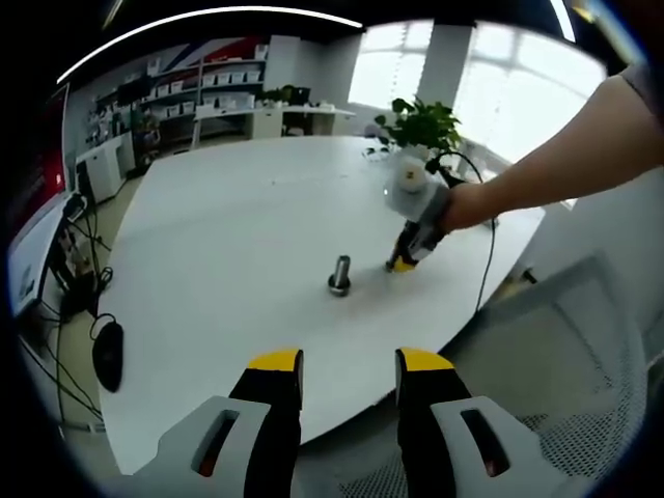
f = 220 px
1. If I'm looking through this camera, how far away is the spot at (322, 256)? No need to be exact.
approximately 40 centimetres
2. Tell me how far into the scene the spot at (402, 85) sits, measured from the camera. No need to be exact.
approximately 270 centimetres
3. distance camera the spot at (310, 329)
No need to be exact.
approximately 29 centimetres
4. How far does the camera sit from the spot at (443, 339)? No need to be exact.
approximately 30 centimetres
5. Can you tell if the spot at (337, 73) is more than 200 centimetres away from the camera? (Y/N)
Y
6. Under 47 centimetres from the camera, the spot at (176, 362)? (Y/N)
Y
